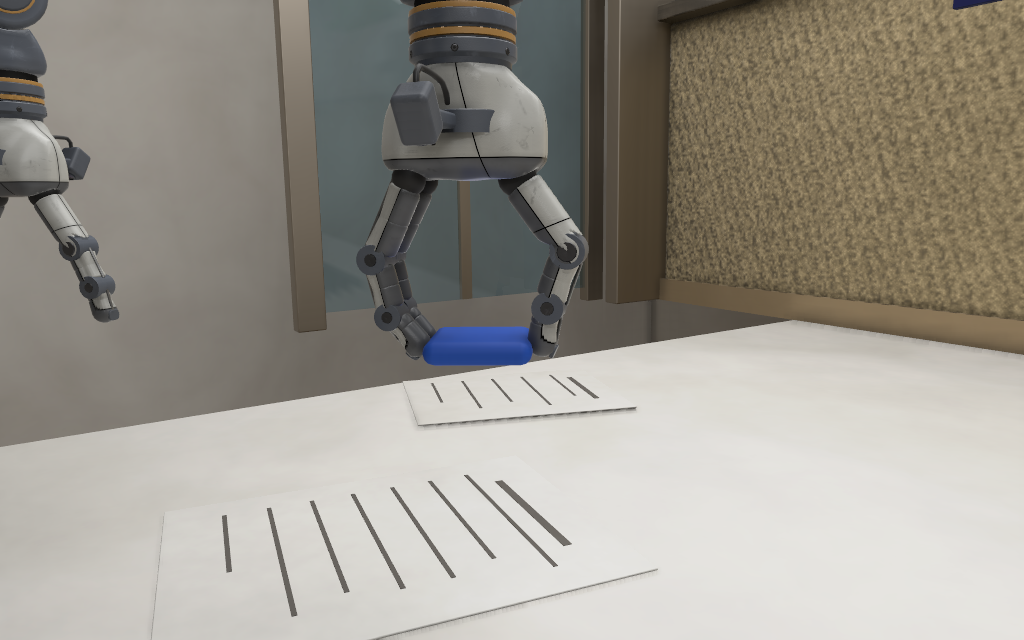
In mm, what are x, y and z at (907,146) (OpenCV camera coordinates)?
(784, -344, 1449)

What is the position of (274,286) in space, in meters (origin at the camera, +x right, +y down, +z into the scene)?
(-0.711, -0.100, 2.190)

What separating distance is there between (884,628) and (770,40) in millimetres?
1508

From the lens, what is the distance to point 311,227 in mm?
1704

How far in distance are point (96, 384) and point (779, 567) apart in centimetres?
192.3

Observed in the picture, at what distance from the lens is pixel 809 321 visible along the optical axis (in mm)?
1661

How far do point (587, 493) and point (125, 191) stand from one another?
5.655ft

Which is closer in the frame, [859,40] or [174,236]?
[859,40]

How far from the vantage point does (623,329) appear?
2.981m

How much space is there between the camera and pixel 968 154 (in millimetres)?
1357

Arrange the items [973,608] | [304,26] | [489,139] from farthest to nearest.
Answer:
[304,26] > [973,608] > [489,139]

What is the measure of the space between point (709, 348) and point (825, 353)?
0.672ft

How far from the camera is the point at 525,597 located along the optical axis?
53.1cm

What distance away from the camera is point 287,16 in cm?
161.3

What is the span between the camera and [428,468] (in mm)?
792

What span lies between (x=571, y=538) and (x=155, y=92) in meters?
1.844

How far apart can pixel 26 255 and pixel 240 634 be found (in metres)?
1.747

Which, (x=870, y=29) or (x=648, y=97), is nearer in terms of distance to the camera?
(x=870, y=29)

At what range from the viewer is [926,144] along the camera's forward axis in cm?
141.9

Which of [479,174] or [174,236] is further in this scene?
[174,236]

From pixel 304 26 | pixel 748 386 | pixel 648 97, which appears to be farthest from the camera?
pixel 648 97

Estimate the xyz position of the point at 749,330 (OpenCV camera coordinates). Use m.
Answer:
(0.510, 0.023, 1.571)

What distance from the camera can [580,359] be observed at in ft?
4.308
